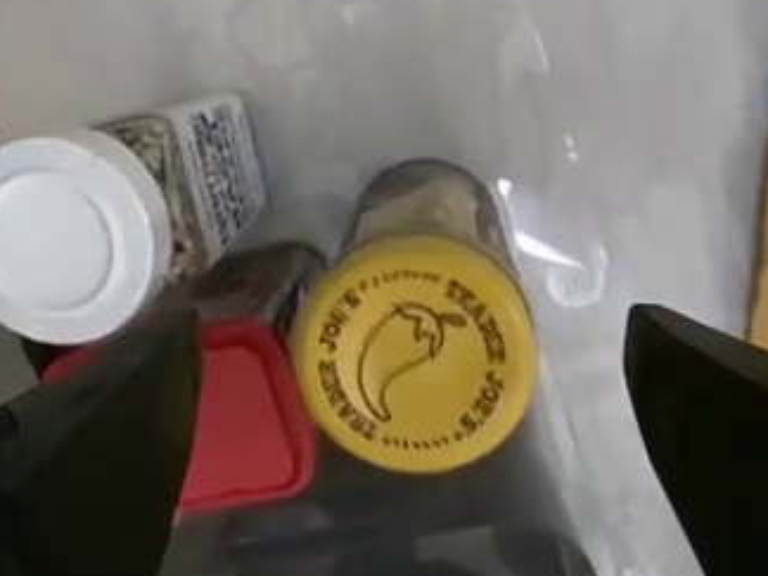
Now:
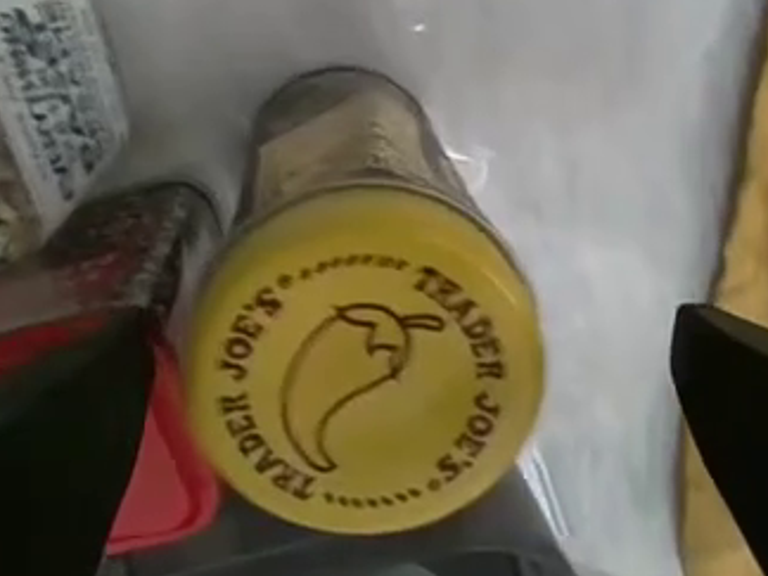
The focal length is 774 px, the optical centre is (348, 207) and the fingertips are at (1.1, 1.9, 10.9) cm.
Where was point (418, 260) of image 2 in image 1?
[447, 276]
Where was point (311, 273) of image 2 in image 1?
[379, 281]
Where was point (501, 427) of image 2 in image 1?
[504, 397]
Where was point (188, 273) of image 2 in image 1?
[302, 299]
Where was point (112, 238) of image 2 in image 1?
[249, 279]
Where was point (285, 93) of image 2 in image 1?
[382, 178]
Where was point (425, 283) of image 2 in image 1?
[452, 292]
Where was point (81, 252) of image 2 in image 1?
[227, 286]
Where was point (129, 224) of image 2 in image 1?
[261, 271]
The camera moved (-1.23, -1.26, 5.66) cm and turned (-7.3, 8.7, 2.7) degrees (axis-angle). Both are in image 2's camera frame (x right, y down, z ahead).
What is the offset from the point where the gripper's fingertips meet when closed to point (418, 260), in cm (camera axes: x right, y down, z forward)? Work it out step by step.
In image 1: (447, 276)
Lens distortion: small
Corrected for the turn = (447, 276) rotated by (7.3, -8.7, -2.7) degrees = (329, 175)
Disparity in x = 329 - 418 = -89 px
Pixels from centre = 329 - 348 = -19 px
Depth = (focal length × move right - pixels from centre × move ahead) / disparity = (774 × (-1.23) - (-19) × 5.66) / (-89) = (-952.02 - (-107.54)) / (-89) = -844.48 / (-89) = 9.5 cm
Right of the camera = (x - centre x) × depth / focal length = (418 - 348) × 9.5 / 774 = 0.9 cm
Down from the camera = (y - centre y) × depth / focal length = (260 - 207) × 9.5 / 774 = 0.7 cm
Offset = (right, down, depth) - fingertips = (0.9, 0.7, 9.5) - (1.1, 1.9, 10.9) = (-0.2, -1.2, -1.4) cm
Is that point where the fingertips would close? maybe
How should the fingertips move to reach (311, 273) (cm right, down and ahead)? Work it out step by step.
In image 1: (379, 281)
Lens distortion: small
Corrected for the turn = (379, 281) rotated by (7.3, -8.7, -2.7) degrees = (262, 183)
Disparity in y = 183 - 273 = -90 px
Pixels from centre = 183 - 207 = -24 px
Depth = (focal length × move down - pixels from centre × move ahead) / disparity = (774 × (-1.26) - (-24) × 5.66) / (-90) = (-975.24 - (-135.84)) / (-90) = -839.4 / (-90) = 9.3 cm
Right of the camera = (x - centre x) × depth / focal length = (311 - 348) × 9.3 / 774 = -0.4 cm
Down from the camera = (y - centre y) × depth / focal length = (273 - 207) × 9.3 / 774 = 0.8 cm
Offset = (right, down, depth) - fingertips = (-0.4, 0.8, 9.3) - (1.1, 1.9, 10.9) = (-1.5, -1.1, -1.6) cm
Is that point where the fingertips would close? maybe
